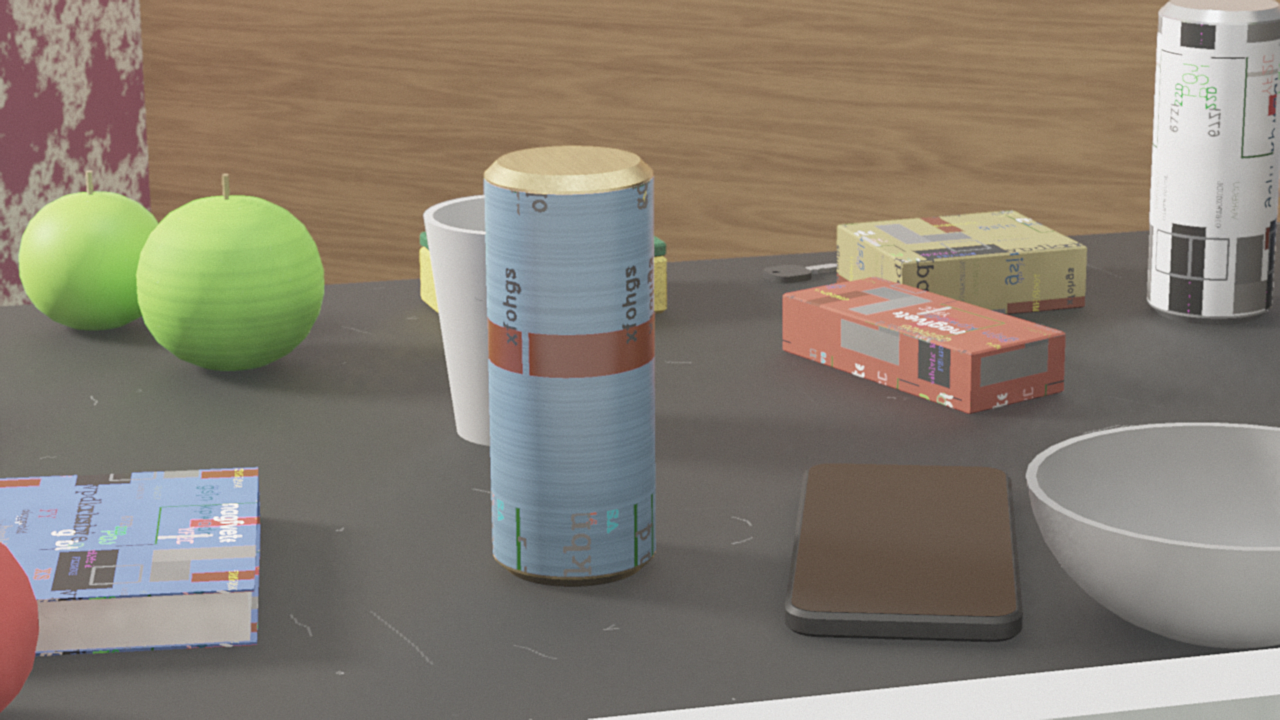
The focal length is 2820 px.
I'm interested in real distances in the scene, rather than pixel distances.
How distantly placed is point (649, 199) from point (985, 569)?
0.516 feet

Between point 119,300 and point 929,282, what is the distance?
0.342 m

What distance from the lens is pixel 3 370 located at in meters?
1.146

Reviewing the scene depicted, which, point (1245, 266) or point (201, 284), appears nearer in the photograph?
point (201, 284)

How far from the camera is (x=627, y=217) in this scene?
87.0 cm

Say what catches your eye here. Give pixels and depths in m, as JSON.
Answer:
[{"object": "box", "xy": [924, 344], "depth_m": 1.091}, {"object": "phone", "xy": [905, 554], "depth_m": 0.902}]

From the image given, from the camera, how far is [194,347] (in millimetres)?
1117

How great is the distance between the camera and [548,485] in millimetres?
887

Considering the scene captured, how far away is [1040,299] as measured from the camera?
1220 mm

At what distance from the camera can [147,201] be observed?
5198mm

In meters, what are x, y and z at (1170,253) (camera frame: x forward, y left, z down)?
(1.196, -0.225, -0.045)

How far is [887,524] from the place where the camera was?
0.930 meters

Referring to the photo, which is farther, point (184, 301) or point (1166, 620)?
point (184, 301)

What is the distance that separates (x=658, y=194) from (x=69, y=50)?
3.520ft

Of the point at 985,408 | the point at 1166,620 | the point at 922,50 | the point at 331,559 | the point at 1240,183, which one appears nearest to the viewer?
the point at 1166,620

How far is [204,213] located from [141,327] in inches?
4.28

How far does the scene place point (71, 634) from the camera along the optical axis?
0.847 m

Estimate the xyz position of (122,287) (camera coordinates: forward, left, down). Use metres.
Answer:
(1.179, 0.216, -0.030)
